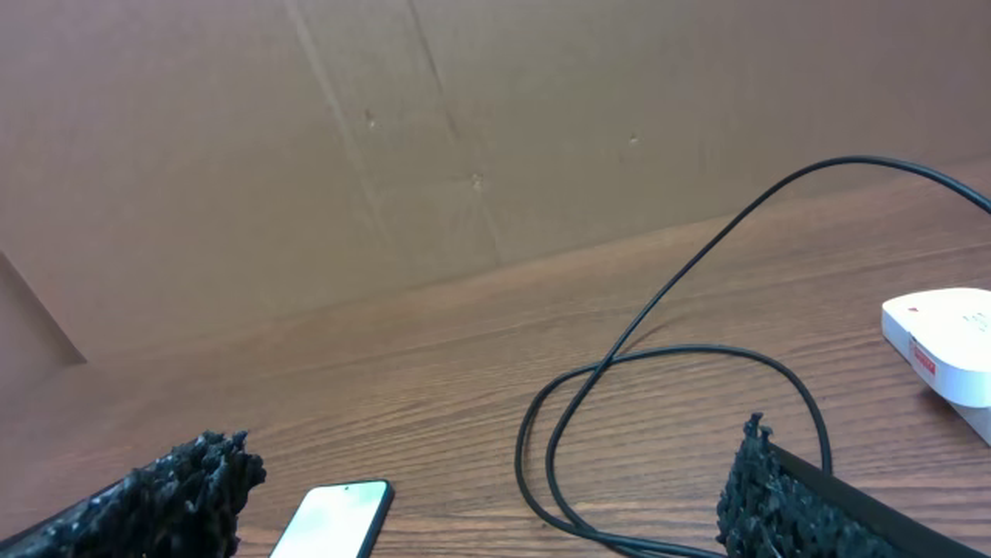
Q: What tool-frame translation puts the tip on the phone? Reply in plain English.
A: The fingertips need to go 107 mm left, 226 mm down and 167 mm forward.
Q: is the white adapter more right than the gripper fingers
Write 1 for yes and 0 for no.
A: 1
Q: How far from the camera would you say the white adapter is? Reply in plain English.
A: Roughly 256 mm from the viewpoint.
